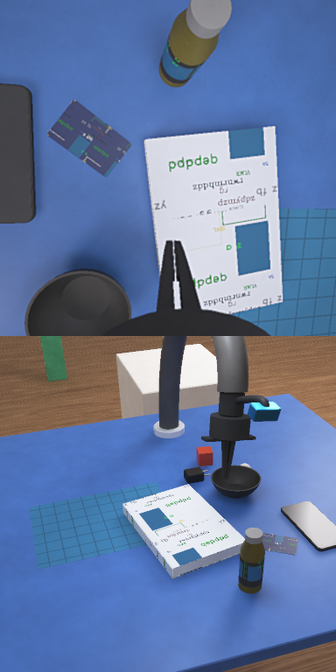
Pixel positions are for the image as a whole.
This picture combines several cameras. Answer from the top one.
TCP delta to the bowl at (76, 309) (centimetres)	left: 12.0, then down: 15.5, then forward: 7.5
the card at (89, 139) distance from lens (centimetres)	26.1
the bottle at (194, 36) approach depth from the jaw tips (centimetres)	5.6
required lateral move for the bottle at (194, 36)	right
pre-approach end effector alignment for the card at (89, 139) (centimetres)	left: 9.7, then up: 5.7
